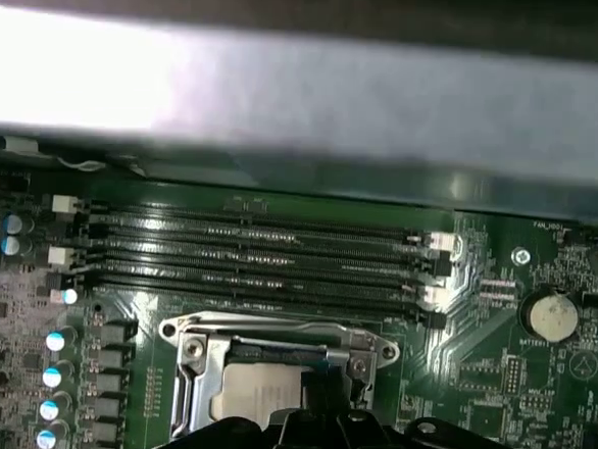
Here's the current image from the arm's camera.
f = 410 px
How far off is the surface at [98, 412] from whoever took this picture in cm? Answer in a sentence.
The distance from the camera to the surface at [98, 412] is 16.6 centimeters.
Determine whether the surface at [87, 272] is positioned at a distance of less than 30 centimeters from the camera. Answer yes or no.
Yes.
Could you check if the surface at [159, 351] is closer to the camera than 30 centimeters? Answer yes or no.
Yes.
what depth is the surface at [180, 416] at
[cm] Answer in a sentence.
Seen from the camera, the surface at [180, 416] lies at a depth of 16.7 centimeters.
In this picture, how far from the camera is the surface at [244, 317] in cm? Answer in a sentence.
The range from the camera to the surface at [244, 317] is 17.1 centimeters.
